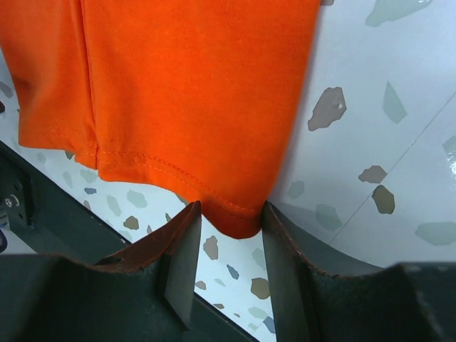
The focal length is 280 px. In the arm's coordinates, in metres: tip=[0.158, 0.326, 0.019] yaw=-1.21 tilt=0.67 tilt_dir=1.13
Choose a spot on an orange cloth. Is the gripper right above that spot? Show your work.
Orange cloth: pixel (169, 94)
Spot straight below the gripper: (231, 209)
Error right in the image ≈ -0.035 m
Error up in the image ≈ 0.057 m
Image right, in the arm's axes = (cos(yaw), sin(yaw)) = (cos(-1.21), sin(-1.21)) = (0.353, -0.936)
Image up, in the arm's axes = (-sin(yaw), cos(yaw)) = (0.936, 0.353)
Move = error right * image right + error up * image up = -0.035 * (0.353, -0.936) + 0.057 * (0.936, 0.353) = (0.041, 0.053) m
Target = tip + move = (0.158, 0.326) + (0.041, 0.053) = (0.199, 0.379) m
Length of the move = sqrt(0.041^2 + 0.053^2) = 0.067 m
Lined up (within 0.02 m)? 0.067 >= 0.02, so no
